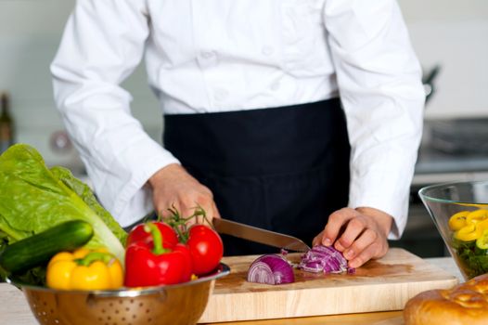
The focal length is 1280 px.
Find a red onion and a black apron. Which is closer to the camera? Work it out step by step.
Red onion: at (324, 261), depth: about 195.6 cm
Black apron: at (267, 165), depth: about 232.2 cm
Compare the depths: 195.6 < 232.2
Closer to the camera: red onion
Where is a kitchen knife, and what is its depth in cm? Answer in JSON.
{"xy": [259, 235], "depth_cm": 205.7}
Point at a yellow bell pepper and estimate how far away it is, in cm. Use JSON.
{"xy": [84, 270], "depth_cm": 154.1}
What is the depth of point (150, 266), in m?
1.548
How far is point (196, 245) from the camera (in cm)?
163.2
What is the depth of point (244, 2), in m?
2.260
